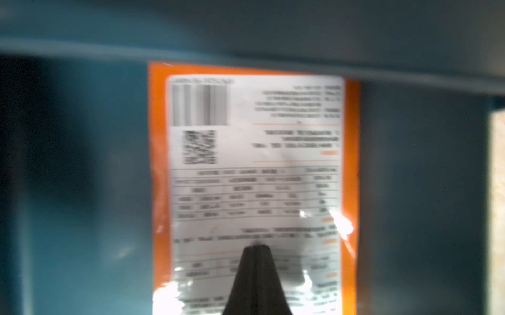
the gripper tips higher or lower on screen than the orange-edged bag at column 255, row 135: lower
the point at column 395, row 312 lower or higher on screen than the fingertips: lower
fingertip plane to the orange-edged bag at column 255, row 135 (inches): 0.7
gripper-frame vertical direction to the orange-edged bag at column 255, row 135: up
